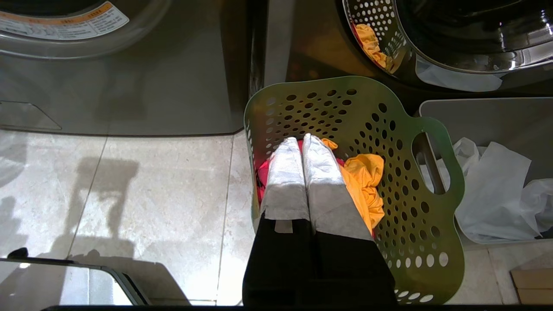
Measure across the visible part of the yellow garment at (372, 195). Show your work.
Actual size ≈ 13.7 cm
Edges: (358, 155), (381, 218)
Size in the image = sqrt((381 - 358)^2 + (218 - 155)^2) = 67 px
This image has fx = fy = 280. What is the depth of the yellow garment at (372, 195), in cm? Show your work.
Distance from the camera = focal length * actual size / size in the image = 280 * 13.7 / 67 = 57.3 cm
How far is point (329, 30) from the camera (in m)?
0.431
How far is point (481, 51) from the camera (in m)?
0.472
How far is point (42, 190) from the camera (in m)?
0.678
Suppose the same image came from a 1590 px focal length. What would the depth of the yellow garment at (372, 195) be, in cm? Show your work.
Distance from the camera = focal length * actual size / size in the image = 1590 * 13.7 / 67 = 325.1 cm
